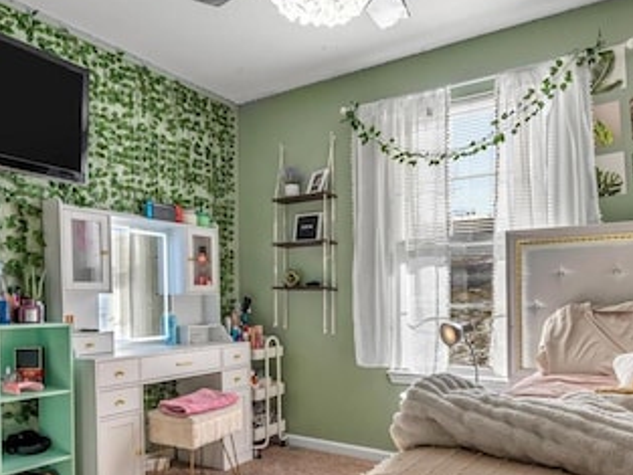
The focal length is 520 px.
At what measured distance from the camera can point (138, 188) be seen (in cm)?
347

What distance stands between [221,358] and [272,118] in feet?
6.11

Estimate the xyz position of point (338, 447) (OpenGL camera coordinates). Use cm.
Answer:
(16, -148, -351)

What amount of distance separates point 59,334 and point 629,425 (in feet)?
8.30

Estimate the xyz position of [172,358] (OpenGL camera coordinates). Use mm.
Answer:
(-839, -724, -3012)

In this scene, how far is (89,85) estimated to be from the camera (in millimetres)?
3218

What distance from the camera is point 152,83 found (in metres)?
3.63

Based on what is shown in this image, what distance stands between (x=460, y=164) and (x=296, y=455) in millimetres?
2212

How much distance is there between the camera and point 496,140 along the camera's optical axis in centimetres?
312

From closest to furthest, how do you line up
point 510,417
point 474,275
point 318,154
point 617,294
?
point 510,417 < point 617,294 < point 474,275 < point 318,154

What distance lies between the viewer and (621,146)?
2817 millimetres

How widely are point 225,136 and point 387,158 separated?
138 centimetres

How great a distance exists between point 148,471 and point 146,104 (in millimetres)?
2370

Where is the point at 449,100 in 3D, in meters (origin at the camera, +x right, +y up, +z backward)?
(0.83, 0.82, -3.36)

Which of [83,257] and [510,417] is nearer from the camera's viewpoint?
[510,417]

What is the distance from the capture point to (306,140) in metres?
3.91

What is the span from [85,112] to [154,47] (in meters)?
0.63

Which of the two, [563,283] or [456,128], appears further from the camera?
[456,128]

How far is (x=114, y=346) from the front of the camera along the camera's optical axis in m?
3.02

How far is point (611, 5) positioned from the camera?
2919 mm

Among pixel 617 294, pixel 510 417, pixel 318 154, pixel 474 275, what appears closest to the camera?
pixel 510 417

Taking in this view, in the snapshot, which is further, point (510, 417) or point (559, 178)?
point (559, 178)

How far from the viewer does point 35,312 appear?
2.58m
